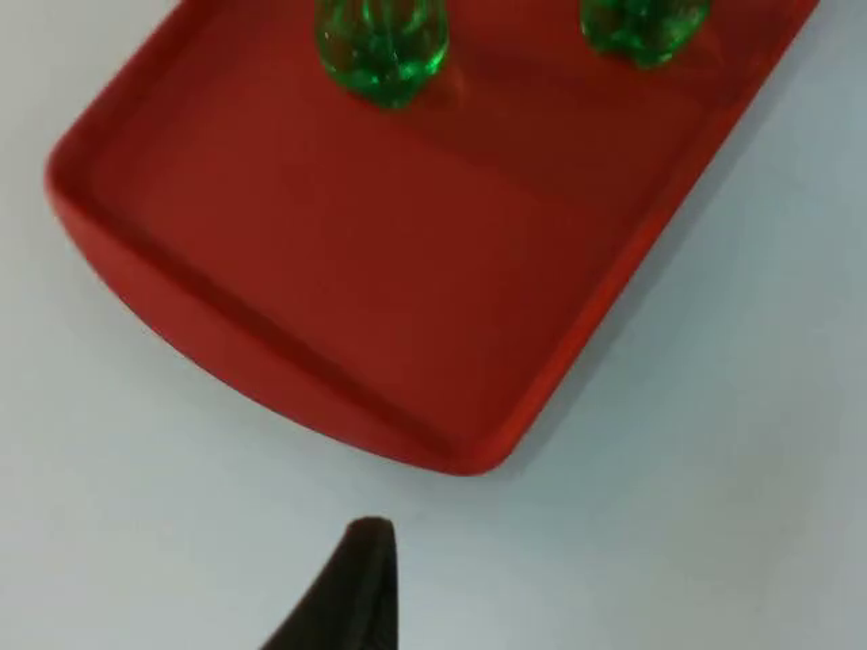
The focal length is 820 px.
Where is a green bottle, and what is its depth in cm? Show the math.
Pixel: (384, 48)
Edges: (320, 54), (445, 54)
Size in pixels = 445 − 320 = 125 px
Real size ≈ 5.8 cm
Distance from the camera = focal length × real size ÷ size in pixels = 820 × 5.8 ÷ 125 = 38.0 cm
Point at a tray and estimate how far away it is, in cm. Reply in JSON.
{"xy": [396, 278], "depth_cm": 38.0}
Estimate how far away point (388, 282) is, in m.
0.380
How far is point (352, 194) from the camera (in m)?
0.392
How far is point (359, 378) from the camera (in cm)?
36.8
